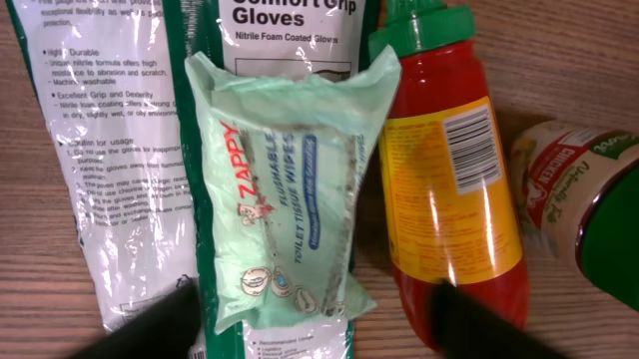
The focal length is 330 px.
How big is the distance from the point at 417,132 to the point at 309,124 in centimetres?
4.3

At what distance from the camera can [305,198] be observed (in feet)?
0.382

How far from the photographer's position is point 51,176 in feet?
0.477

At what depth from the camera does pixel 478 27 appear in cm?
15.4

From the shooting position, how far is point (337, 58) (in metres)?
0.134

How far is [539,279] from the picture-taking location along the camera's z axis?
222mm

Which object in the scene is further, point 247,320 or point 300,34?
point 247,320

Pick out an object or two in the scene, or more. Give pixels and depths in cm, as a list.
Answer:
- red plastic sauce bottle (454, 189): 12.4 cm

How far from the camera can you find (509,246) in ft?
0.439

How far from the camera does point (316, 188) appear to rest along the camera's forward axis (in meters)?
0.114

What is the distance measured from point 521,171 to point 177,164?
162mm

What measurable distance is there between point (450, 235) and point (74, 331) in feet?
0.659

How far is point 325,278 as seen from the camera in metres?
0.134

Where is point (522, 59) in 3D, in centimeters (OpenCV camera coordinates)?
(10.3, -6.2, 16.4)

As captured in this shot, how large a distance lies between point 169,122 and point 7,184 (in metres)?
0.083

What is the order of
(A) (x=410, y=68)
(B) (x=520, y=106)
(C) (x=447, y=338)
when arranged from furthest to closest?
(B) (x=520, y=106), (A) (x=410, y=68), (C) (x=447, y=338)

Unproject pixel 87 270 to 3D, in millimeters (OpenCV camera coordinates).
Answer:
(-119, 46, 163)

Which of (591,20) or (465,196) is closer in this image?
(465,196)
